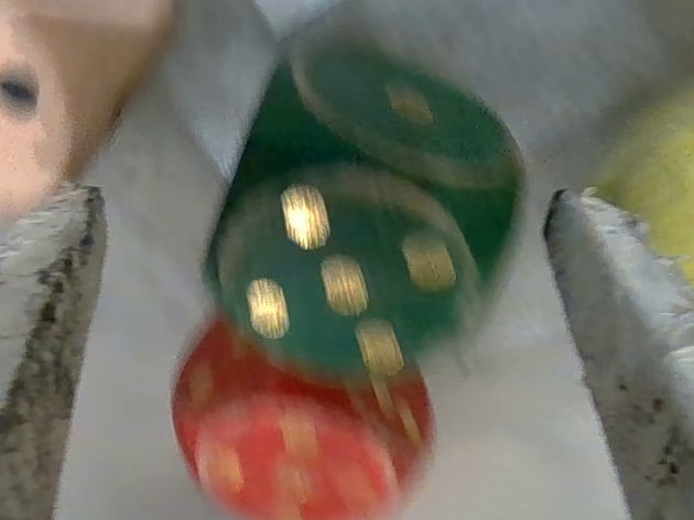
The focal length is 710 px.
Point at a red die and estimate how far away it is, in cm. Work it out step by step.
Pixel: (305, 448)
Edges: (173, 404), (417, 473)
Size in pixels = √((417 - 173)² + (473 - 404)²) = 254 px
Actual size ≈ 5.7 cm
Depth = focal length · actual size / size in pixels = 710 · 5.7 / 254 = 15.9 cm
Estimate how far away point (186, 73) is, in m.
0.161
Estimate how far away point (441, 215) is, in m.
0.122
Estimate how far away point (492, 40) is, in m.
0.149
